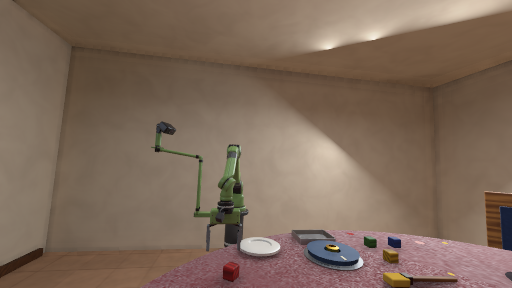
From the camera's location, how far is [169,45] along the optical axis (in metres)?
2.740

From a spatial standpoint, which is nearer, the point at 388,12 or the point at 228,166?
the point at 228,166

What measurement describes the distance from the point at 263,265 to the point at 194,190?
2238 mm

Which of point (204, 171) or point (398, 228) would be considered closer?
point (204, 171)

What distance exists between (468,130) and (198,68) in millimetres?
4279

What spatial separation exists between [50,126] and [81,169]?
63.6 centimetres

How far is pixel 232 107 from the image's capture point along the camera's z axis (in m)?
3.147

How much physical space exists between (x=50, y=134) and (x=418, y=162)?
5.551 meters

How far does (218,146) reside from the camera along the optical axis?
10.047ft

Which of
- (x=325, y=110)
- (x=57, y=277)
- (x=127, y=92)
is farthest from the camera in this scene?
(x=325, y=110)

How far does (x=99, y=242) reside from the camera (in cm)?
270.7

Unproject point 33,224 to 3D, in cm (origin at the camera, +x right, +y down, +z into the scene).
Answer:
(-262.5, 95.0, 242.0)

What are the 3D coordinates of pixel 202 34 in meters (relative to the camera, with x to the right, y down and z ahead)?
(-0.645, -1.320, 2.472)

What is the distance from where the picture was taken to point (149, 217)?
282.9cm

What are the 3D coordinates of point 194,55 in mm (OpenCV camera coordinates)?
(-892, -1283, 2974)

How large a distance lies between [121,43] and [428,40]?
383.9 centimetres

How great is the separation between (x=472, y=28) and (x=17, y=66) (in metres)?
4.797

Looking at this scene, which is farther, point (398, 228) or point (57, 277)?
point (398, 228)

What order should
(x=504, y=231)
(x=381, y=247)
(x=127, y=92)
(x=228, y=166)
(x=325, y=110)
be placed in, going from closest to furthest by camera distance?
1. (x=228, y=166)
2. (x=381, y=247)
3. (x=504, y=231)
4. (x=127, y=92)
5. (x=325, y=110)

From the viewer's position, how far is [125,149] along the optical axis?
9.361 ft

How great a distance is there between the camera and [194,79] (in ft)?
10.137

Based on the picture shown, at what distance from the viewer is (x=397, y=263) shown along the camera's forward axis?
99.1 cm

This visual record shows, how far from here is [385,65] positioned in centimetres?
303.5
